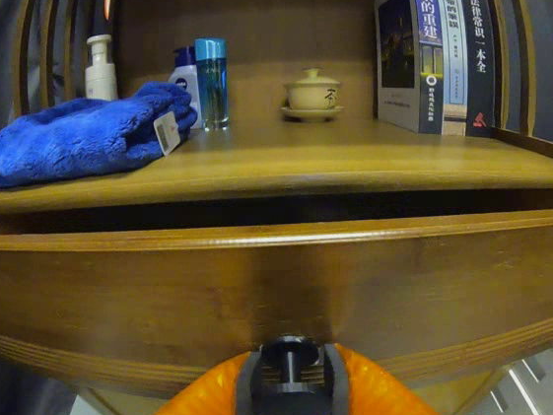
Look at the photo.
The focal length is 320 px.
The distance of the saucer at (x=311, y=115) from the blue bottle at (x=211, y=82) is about 14.6 cm.
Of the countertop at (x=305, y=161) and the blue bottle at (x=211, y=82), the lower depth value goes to the countertop.
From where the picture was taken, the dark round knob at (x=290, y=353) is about 12.8 cm away.
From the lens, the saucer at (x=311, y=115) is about 42.8 cm away.
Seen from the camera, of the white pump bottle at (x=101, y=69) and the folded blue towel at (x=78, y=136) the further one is the white pump bottle.
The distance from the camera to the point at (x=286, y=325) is 13.1 cm.
